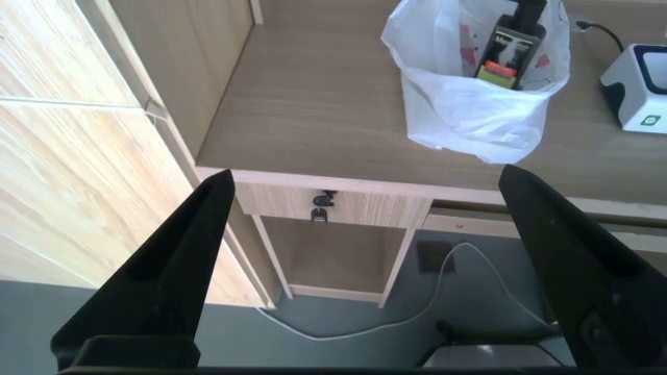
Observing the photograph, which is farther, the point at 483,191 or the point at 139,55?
the point at 483,191

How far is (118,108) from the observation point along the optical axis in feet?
1.12

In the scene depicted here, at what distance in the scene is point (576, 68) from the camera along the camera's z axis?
0.55m

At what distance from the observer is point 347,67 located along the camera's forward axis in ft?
1.78

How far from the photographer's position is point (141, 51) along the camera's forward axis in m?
0.31

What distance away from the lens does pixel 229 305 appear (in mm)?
1025

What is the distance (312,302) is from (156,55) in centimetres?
83.0

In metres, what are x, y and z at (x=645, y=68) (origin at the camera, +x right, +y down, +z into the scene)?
(0.404, -0.165, 0.449)

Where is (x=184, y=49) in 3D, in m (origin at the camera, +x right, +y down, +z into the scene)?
(-0.165, -0.163, 0.390)

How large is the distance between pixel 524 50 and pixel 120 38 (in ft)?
1.47

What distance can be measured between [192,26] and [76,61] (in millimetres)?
143

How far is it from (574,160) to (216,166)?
45.2cm

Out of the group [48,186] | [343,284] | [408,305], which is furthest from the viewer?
[408,305]

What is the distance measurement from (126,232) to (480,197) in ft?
1.84

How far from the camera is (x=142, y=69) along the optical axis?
1.050 ft

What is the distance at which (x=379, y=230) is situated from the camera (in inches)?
40.18

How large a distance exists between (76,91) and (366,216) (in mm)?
372

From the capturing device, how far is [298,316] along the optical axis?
39.59 inches

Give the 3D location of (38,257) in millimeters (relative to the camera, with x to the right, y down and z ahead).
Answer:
(-648, 137, 772)

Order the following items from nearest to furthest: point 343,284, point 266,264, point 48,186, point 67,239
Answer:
point 48,186 < point 67,239 < point 266,264 < point 343,284

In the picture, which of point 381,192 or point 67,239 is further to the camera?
point 67,239

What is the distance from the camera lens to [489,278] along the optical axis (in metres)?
1.06

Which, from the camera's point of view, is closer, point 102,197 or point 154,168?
point 154,168
